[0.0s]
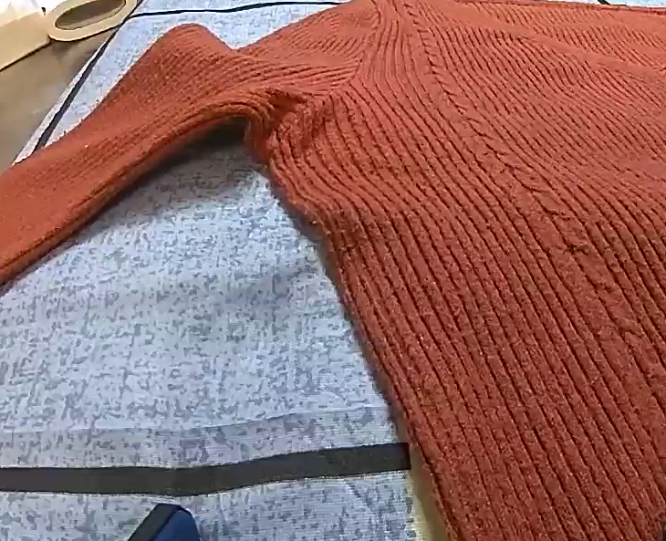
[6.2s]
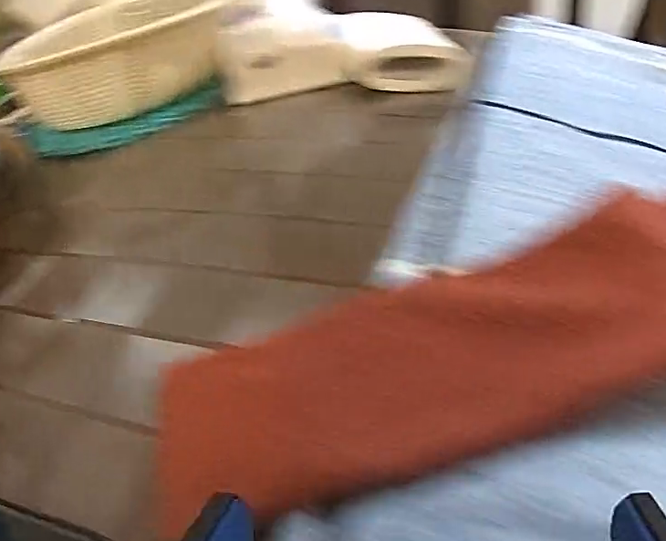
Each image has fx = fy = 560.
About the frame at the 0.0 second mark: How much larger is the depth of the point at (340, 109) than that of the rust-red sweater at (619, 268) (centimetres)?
6.8
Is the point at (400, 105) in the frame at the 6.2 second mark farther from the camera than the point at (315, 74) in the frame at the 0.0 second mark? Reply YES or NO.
YES
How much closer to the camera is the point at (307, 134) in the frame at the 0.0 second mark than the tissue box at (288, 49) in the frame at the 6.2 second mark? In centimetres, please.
21.6
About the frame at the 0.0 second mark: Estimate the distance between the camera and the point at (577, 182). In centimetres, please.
16.1
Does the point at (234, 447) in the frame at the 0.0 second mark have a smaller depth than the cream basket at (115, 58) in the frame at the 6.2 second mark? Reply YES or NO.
YES
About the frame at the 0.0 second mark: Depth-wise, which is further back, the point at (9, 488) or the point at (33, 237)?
point at (33, 237)
